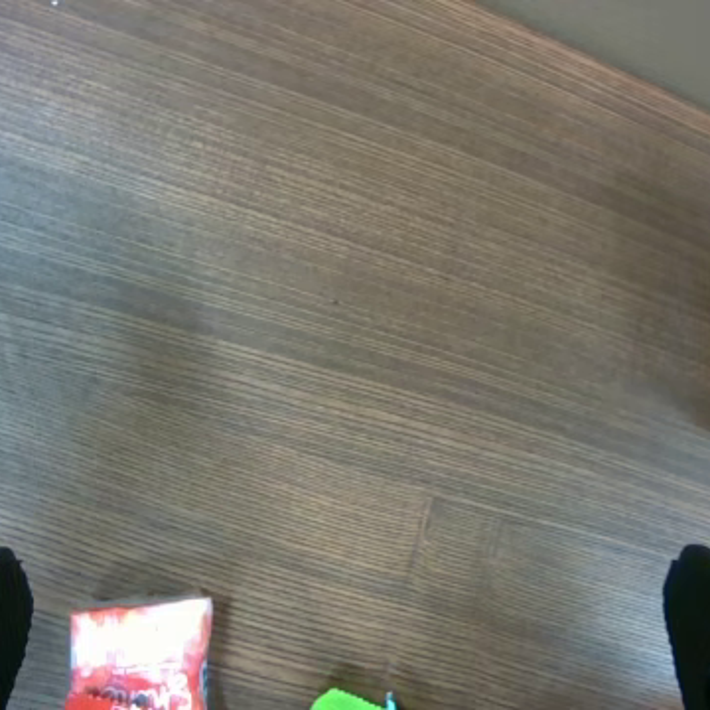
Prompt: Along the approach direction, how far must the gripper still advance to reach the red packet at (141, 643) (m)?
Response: 0.094 meters

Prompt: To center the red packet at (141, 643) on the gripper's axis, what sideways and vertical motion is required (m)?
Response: 0.077 meters left and 0.128 meters down

